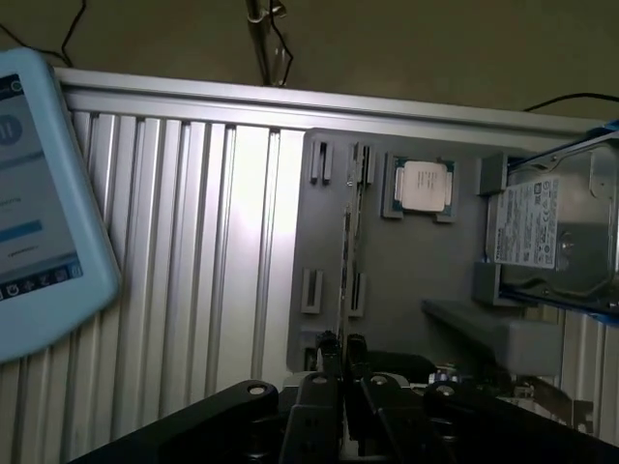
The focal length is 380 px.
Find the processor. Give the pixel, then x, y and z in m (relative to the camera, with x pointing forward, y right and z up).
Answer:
[425,186], at (0.323, 0.099, 0.043)

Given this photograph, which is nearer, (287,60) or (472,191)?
(472,191)

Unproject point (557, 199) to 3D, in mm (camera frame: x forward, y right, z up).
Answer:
(244, 161, 24)

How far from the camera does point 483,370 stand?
317 mm

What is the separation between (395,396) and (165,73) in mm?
1299

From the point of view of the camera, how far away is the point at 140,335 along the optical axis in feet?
1.082

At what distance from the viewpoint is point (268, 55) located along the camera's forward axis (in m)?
0.621

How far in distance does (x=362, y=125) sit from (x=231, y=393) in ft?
0.947

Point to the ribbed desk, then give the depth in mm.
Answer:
(193, 243), 333 mm

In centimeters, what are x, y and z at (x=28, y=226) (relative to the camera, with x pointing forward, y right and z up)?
(29.1, -21.7, 0.7)

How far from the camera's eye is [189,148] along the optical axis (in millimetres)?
336

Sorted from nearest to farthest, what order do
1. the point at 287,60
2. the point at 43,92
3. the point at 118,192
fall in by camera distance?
the point at 43,92
the point at 118,192
the point at 287,60

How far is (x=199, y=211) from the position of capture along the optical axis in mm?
336

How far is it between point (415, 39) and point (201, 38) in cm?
68.4

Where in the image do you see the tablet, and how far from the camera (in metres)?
(40, 193), 0.290 metres

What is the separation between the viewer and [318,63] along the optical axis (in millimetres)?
1196

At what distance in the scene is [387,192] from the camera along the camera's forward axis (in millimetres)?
323

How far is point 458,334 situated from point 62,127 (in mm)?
367

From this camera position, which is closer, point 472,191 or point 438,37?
point 472,191

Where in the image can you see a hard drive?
(547, 233)

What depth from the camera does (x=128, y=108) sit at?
1.086ft

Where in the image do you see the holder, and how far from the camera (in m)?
[406, 272], 0.334 m
